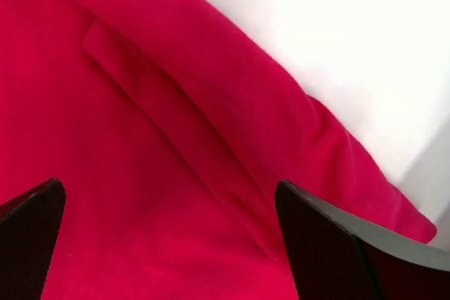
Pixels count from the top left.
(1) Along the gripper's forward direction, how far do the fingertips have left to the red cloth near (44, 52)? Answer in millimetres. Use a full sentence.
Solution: To be level with the red cloth near (44, 52), the gripper must still advance 54 millimetres.
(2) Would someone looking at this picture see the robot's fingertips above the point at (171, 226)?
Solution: Yes.
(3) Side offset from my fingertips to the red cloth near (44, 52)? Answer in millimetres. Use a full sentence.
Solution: The left/right gap between the gripper fingers and the red cloth near (44, 52) measures 56 millimetres left.
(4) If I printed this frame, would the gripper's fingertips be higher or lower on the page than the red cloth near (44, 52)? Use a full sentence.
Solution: The gripper's fingertips are lower in the frame.
